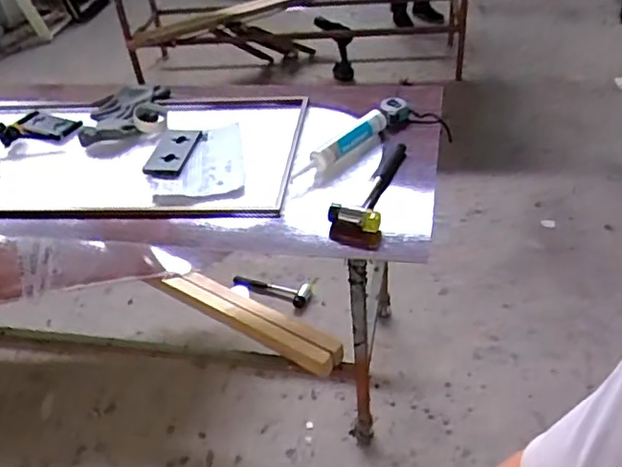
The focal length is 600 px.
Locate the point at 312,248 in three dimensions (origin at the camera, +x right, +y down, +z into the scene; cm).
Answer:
(0.3, 2.9, 117.8)

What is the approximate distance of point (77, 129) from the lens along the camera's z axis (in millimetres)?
1522

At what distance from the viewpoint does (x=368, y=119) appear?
1.391 meters

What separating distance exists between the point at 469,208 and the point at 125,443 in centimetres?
150.9

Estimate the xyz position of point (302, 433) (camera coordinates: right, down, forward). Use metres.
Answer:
(-0.023, 0.572, 1.727)

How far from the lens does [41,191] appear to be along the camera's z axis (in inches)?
55.07

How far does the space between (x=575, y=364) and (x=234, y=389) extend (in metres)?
1.022

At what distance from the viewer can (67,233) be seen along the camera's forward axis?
1.302 metres

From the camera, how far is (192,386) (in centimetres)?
185.9

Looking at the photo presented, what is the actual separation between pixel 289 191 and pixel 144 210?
1.026 feet

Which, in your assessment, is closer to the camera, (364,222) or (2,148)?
(364,222)

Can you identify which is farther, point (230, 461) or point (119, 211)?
point (230, 461)

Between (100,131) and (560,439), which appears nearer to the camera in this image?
(560,439)

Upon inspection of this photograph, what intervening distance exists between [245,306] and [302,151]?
47.5 centimetres

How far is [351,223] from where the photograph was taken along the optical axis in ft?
3.745

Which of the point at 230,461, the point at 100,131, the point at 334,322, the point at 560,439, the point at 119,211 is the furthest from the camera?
the point at 334,322

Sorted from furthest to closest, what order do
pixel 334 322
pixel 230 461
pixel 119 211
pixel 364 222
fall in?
pixel 334 322
pixel 230 461
pixel 119 211
pixel 364 222

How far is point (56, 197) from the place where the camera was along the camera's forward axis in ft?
4.573

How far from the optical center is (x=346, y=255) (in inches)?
45.55

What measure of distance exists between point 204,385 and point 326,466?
0.465 metres

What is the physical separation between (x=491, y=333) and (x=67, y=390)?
140.2 cm

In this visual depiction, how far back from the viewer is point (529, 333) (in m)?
1.909

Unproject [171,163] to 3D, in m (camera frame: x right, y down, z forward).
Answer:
(-0.322, -0.163, 1.392)
